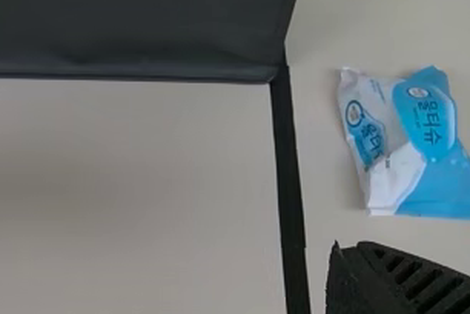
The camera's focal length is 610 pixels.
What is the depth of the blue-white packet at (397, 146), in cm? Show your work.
Actual size ≈ 7.9 cm
Edges: (354, 159), (456, 130)
Apparent size = √((456 - 354)² + (159 - 130)²) = 106 px
Depth = focal length × actual size / apparent size = 610 × 7.9 / 106 = 45.5 cm
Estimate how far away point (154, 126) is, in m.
0.514
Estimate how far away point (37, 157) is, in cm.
49.9
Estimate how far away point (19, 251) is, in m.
0.463
